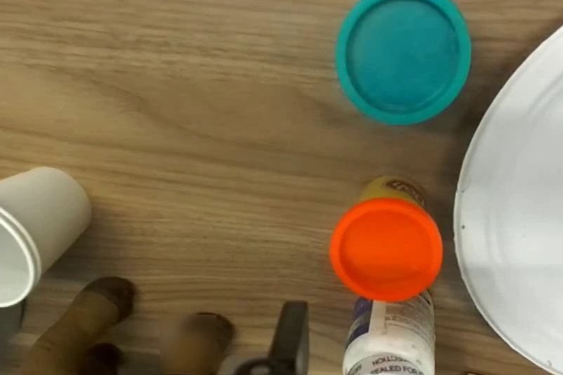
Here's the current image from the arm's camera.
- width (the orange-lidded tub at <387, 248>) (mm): 51
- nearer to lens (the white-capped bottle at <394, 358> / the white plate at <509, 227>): white-capped bottle
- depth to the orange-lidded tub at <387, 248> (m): 0.233
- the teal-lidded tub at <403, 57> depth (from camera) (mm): 196
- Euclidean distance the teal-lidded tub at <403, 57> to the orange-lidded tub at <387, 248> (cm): 8.1
